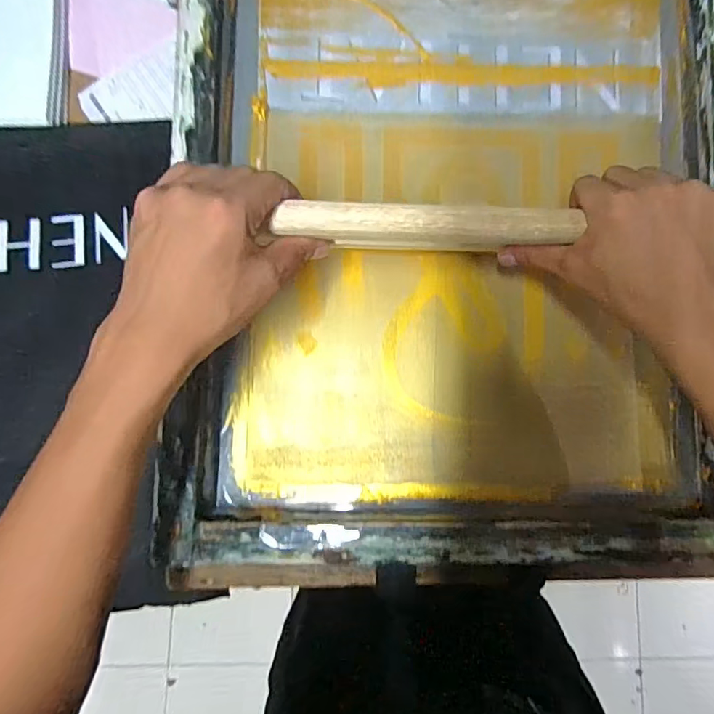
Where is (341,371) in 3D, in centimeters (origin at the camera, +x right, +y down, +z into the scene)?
(-0.9, 1.2, 41.0)

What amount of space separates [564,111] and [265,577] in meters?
0.47

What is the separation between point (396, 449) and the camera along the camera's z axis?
0.40 meters

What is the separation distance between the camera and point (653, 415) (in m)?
0.38

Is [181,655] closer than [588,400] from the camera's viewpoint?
No

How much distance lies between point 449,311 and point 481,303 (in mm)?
28

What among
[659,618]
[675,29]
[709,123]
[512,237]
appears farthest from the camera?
[659,618]

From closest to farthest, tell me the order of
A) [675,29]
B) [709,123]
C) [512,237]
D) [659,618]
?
[512,237] → [709,123] → [675,29] → [659,618]

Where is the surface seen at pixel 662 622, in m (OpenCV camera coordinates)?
(0.849, 0.733, 1.252)

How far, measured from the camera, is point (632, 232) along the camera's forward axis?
0.26 metres

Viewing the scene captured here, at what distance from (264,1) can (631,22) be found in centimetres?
32.6

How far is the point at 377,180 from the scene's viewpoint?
0.42 metres

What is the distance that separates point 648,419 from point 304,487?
0.958 feet

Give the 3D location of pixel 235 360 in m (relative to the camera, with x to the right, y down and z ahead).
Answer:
(-0.095, 0.003, 0.417)

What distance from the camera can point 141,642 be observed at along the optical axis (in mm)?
1494

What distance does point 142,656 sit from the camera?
1.49 m

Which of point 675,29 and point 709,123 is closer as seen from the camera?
point 709,123

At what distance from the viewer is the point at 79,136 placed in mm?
620

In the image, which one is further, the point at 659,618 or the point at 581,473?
the point at 659,618

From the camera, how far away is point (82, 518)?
273 mm

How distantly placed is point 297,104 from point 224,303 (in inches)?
9.41

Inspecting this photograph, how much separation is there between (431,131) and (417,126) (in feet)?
0.04

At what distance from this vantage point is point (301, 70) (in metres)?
0.43
